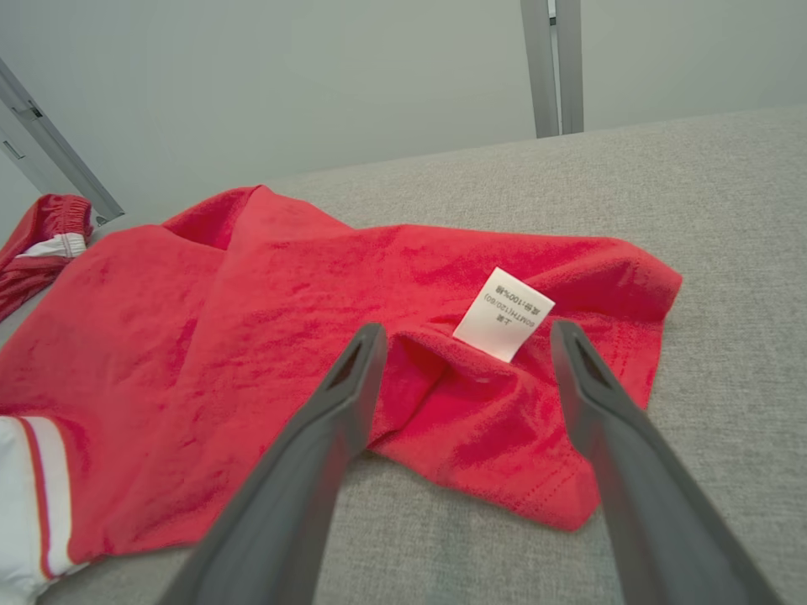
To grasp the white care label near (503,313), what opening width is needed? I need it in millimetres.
About 25 mm
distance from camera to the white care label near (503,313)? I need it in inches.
About 6.2 in
